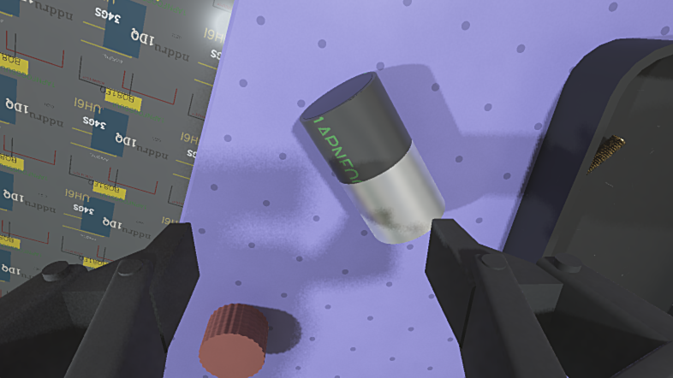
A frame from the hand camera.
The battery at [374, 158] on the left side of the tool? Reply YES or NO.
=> NO
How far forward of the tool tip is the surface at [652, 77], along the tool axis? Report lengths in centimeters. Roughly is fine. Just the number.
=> 7
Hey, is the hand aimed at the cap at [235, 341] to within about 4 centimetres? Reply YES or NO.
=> NO
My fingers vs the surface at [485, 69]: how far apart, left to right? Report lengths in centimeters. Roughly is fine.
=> 7 right
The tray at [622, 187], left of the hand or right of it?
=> right
